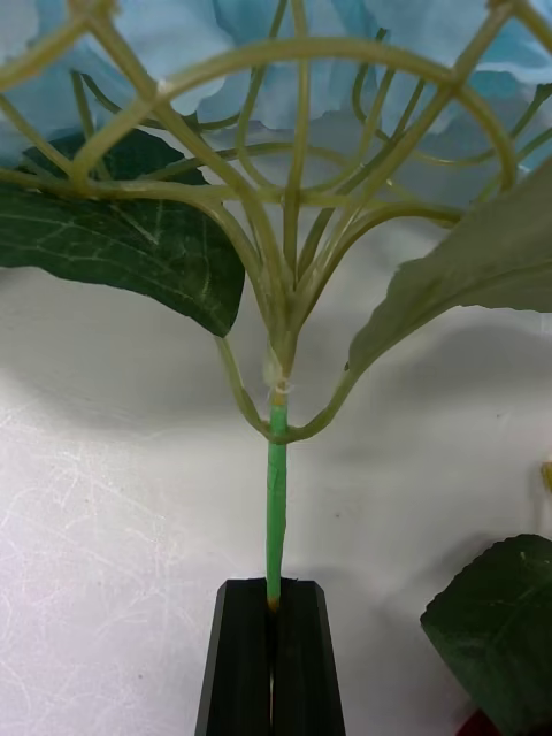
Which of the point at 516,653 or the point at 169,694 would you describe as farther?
the point at 169,694

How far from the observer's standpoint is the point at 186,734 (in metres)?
0.129

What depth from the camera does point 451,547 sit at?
0.394 ft

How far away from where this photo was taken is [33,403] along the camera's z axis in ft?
0.401

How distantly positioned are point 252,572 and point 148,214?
3.77 inches

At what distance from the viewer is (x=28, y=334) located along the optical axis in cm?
12.1

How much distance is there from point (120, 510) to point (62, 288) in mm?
62

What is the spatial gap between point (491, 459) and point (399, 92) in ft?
0.307

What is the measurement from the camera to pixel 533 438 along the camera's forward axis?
0.116 meters

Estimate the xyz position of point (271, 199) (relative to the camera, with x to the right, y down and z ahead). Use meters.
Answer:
(0.000, -0.040, 0.107)

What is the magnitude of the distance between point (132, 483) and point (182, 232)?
0.225ft

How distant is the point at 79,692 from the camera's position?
13.0 cm

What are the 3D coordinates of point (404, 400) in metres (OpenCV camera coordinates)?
(0.034, 0.008, 0.117)

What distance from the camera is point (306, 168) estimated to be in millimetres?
110

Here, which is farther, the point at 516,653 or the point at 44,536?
the point at 44,536

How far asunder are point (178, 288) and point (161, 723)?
12.5 cm

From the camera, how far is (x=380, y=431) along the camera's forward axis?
11.8 cm

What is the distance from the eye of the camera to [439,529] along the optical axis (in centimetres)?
12.0

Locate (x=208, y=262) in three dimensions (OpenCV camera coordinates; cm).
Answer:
(-1.4, -2.3, 9.9)

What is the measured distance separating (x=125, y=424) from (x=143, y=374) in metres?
0.015
